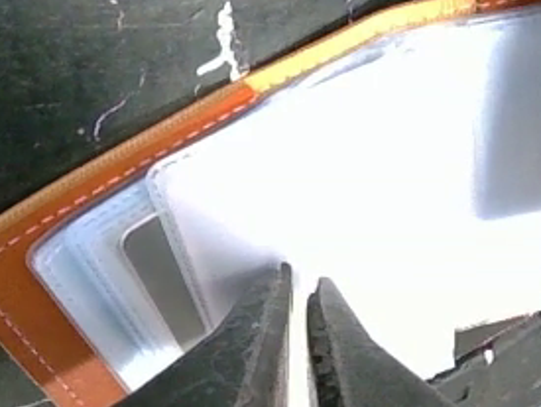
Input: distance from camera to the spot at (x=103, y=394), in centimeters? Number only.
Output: 14.8
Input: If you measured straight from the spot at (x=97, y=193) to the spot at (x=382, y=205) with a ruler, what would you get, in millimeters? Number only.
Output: 55
